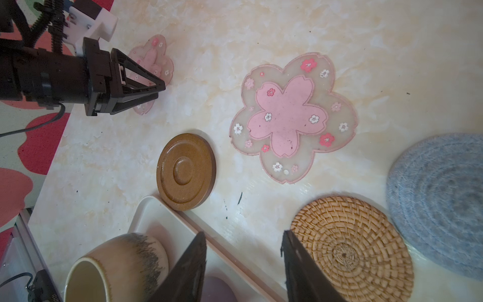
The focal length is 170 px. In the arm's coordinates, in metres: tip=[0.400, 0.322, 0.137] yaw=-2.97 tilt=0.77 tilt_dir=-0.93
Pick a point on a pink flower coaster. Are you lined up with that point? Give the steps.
Pink flower coaster: at (295, 120)
Going straight down, the gripper lands at: (282, 208)
Offset right in the picture ≈ 0.023 m
Offset up in the picture ≈ 0.099 m
Picture right, in the arm's axes = (cos(yaw), sin(yaw)) = (cos(-2.97), sin(-2.97)) = (-0.985, -0.171)
Picture up, in the arm's axes = (-sin(yaw), cos(yaw)) = (0.171, -0.985)
Move = offset right * picture right + offset up * picture up = 0.023 * (-0.985, -0.171) + 0.099 * (0.171, -0.985) = (-0.006, -0.101) m
Target = tip + move = (0.400, 0.322) + (-0.006, -0.101) = (0.394, 0.221) m
Distance to move = sqrt((-0.006)^2 + (-0.101)^2) = 0.101 m
Lined up (within 0.02 m)? 0.101 >= 0.02, so no
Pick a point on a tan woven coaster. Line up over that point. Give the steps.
Tan woven coaster: at (349, 237)
Going straight down, the gripper lands at: (282, 208)
Offset right in the picture ≈ 0.067 m
Offset up in the picture ≈ -0.022 m
Picture right, in the arm's axes = (cos(yaw), sin(yaw)) = (cos(-2.97), sin(-2.97)) = (-0.985, -0.171)
Picture up, in the arm's axes = (-sin(yaw), cos(yaw)) = (0.171, -0.985)
Move = offset right * picture right + offset up * picture up = 0.067 * (-0.985, -0.171) + (-0.022) * (0.171, -0.985) = (-0.070, 0.010) m
Target = tip + move = (0.400, 0.322) + (-0.070, 0.010) = (0.330, 0.332) m
Distance to move = sqrt((-0.070)^2 + 0.010^2) = 0.071 m
Already lined up (within 0.02 m)? 0.071 >= 0.02, so no
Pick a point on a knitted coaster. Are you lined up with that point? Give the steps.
Knitted coaster: at (435, 179)
Going straight down, the gripper lands at: (282, 208)
Offset right in the picture ≈ 0.138 m
Offset up in the picture ≈ 0.030 m
Picture right, in the arm's axes = (cos(yaw), sin(yaw)) = (cos(-2.97), sin(-2.97)) = (-0.985, -0.171)
Picture up, in the arm's axes = (-sin(yaw), cos(yaw)) = (0.171, -0.985)
Move = offset right * picture right + offset up * picture up = 0.138 * (-0.985, -0.171) + 0.030 * (0.171, -0.985) = (-0.131, -0.053) m
Target = tip + move = (0.400, 0.322) + (-0.131, -0.053) = (0.269, 0.269) m
Distance to move = sqrt((-0.131)^2 + (-0.053)^2) = 0.141 m
Lined up (within 0.02 m)? 0.141 >= 0.02, so no
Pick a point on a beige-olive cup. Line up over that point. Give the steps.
Beige-olive cup: at (121, 272)
Going straight down, the gripper lands at: (282, 208)
Offset right in the picture ≈ -0.169 m
Offset up in the picture ≈ -0.063 m
Picture right, in the arm's axes = (cos(yaw), sin(yaw)) = (cos(-2.97), sin(-2.97)) = (-0.985, -0.171)
Picture up, in the arm's axes = (-sin(yaw), cos(yaw)) = (0.171, -0.985)
Move = offset right * picture right + offset up * picture up = -0.169 * (-0.985, -0.171) + (-0.063) * (0.171, -0.985) = (0.156, 0.091) m
Target = tip + move = (0.400, 0.322) + (0.156, 0.091) = (0.556, 0.413) m
Distance to move = sqrt(0.156^2 + 0.091^2) = 0.181 m
Already lined up (within 0.02 m)? 0.181 >= 0.02, so no
